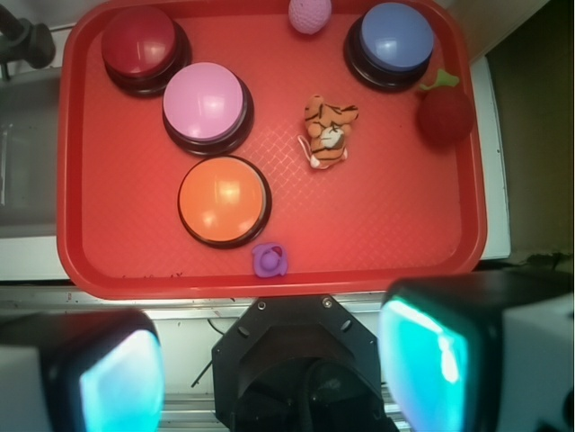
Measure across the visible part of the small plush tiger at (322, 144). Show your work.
Real size ≈ 5.9 cm
Endpoints: (317, 167), (333, 106)
Apparent size = √((333 - 317)² + (167 - 106)²) = 63 px
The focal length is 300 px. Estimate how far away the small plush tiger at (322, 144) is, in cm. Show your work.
Distance = focal length · real size / apparent size = 300 · 5.9 / 63 = 28.1 cm
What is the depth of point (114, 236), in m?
0.294
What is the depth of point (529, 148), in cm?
27.0
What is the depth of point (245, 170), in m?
0.268
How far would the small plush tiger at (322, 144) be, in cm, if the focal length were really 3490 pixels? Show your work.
Distance = focal length · real size / apparent size = 3490 · 5.9 / 63 = 326.8 cm
